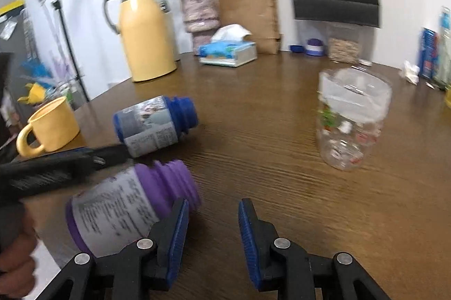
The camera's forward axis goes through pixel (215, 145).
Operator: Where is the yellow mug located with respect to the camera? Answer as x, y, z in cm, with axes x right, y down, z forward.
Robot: [-29.2, -4.2, 31.0]
